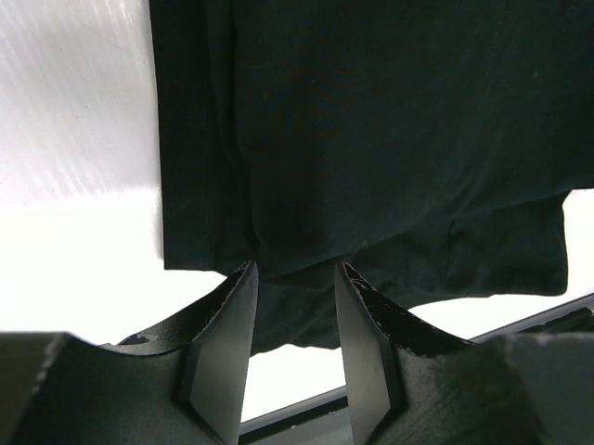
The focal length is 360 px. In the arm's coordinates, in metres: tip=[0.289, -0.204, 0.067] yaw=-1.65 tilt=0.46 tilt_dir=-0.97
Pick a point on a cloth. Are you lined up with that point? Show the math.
Cloth: pixel (371, 139)
Spot straight below the gripper: (276, 255)
Offset right in the picture ~ 0.039 m
Offset up in the picture ~ 0.049 m
Picture right, in the arm's axes = (cos(yaw), sin(yaw)) = (cos(-1.65), sin(-1.65)) = (-0.079, -0.997)
Picture up, in the arm's axes = (-sin(yaw), cos(yaw)) = (0.997, -0.079)
Move = offset right * picture right + offset up * picture up = 0.039 * (-0.079, -0.997) + 0.049 * (0.997, -0.079) = (0.046, -0.043) m
Goal = tip + move = (0.289, -0.204) + (0.046, -0.043) = (0.335, -0.247) m
Distance to move = sqrt(0.046**2 + (-0.043)**2) = 0.063 m
Lined up (within 0.02 m)? 0.063 >= 0.02, so no
